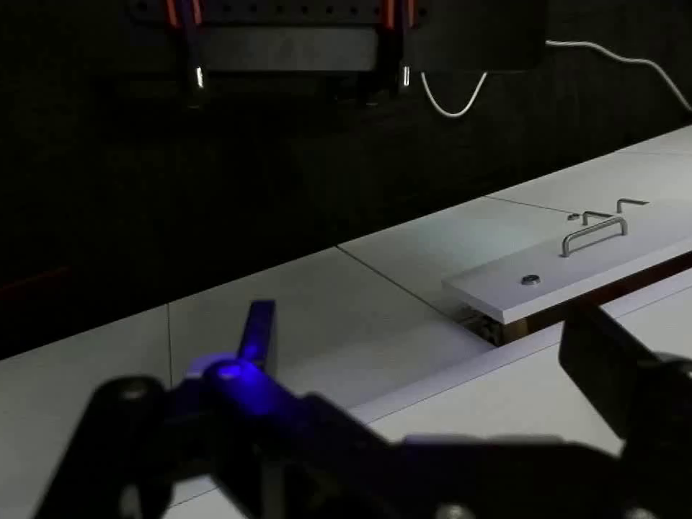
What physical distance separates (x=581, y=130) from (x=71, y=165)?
1.282 meters

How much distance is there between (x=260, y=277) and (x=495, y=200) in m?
0.604

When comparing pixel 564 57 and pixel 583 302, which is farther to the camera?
pixel 564 57

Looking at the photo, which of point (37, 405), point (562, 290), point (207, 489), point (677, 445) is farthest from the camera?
point (37, 405)

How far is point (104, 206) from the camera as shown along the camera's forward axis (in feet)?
3.604

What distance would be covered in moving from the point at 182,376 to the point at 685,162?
1195mm

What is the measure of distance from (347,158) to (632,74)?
0.853 metres

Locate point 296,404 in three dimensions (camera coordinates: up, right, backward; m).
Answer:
(-0.027, -0.009, -0.096)

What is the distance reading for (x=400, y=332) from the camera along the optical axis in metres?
0.808

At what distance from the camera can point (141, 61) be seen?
1.059 m

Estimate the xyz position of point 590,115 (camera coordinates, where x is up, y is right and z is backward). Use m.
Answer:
(0.391, 0.662, -1.477)

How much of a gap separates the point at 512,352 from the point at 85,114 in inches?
36.42

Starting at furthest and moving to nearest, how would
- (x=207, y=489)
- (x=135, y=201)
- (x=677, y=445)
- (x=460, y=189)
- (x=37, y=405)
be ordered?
(x=460, y=189) → (x=135, y=201) → (x=37, y=405) → (x=207, y=489) → (x=677, y=445)

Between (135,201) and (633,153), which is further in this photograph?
(633,153)

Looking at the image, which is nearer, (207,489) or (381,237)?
(207,489)

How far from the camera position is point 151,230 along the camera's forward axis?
114.2cm

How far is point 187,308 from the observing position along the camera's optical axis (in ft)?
3.740

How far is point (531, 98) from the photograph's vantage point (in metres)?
1.402

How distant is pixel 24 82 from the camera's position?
39.26 inches

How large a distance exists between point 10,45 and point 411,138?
87.3cm

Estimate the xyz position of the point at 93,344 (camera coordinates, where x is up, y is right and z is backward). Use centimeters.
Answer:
(-17.5, -51.7, -105.6)

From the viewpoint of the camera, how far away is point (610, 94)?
1483 millimetres

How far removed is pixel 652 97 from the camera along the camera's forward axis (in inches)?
60.33
